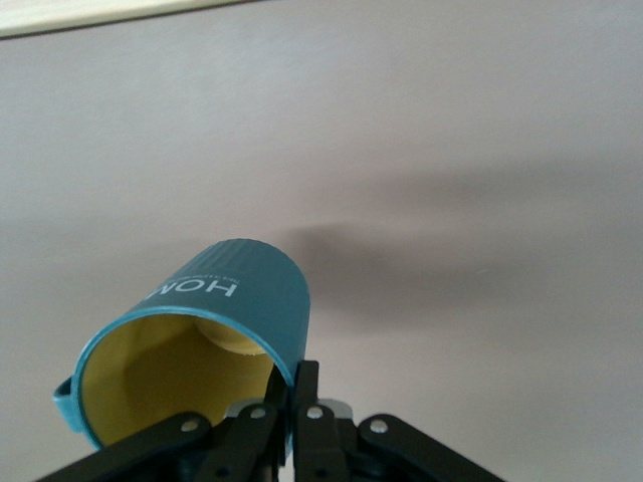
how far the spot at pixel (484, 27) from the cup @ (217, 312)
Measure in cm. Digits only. 26.6
